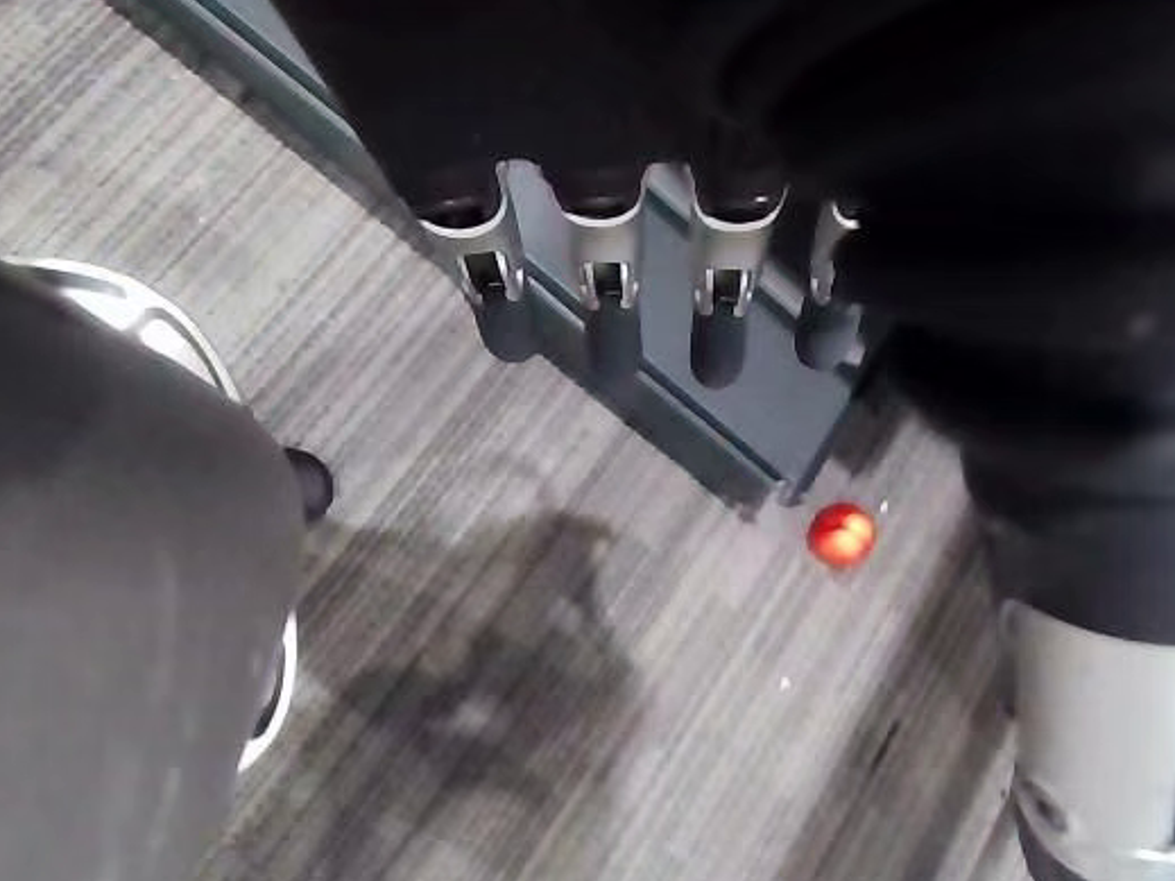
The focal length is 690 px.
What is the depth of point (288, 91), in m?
0.48
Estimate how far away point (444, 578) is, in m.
0.57
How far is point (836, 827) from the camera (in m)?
0.68
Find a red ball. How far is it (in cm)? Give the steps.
Pixel: (843, 535)
Edges: (826, 566), (857, 504)
Size in pixels = sqrt((857 - 826)^2 + (566 - 504)^2) = 69 px
Real size: about 6.6 cm
Depth = focal length * real size / size in pixels = 690 * 6.6 / 69 = 66.0 cm
